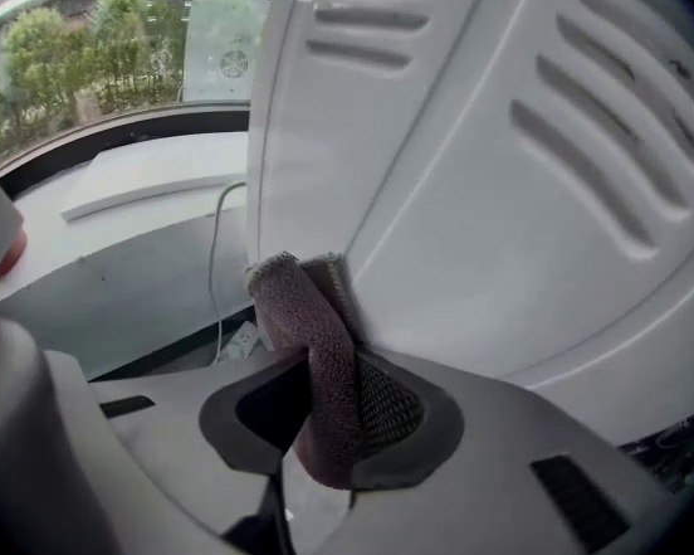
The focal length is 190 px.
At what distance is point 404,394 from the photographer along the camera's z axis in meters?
0.070

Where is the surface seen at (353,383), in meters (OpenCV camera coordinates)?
(0.004, 0.058, 0.100)

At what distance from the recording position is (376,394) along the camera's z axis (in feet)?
0.282

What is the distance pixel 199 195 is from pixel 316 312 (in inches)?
9.30

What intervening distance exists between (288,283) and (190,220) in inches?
7.76

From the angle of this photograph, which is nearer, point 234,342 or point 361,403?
point 361,403

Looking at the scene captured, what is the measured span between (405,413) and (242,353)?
0.432 metres

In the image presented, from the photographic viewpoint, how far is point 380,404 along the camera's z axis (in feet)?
0.275

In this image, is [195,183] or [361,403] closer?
[361,403]

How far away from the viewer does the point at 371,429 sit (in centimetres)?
9.1

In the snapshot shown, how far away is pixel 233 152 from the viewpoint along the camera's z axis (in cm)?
25.1

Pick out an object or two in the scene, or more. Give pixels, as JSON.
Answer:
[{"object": "water dispenser", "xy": [498, 190]}]

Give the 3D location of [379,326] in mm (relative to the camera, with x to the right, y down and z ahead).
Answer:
(15, 23, 90)

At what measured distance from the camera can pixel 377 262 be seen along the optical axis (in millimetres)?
76

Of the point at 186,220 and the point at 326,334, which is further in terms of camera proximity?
the point at 186,220

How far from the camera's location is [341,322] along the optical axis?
100mm

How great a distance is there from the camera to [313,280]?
0.103 metres

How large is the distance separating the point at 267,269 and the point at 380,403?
0.087 meters
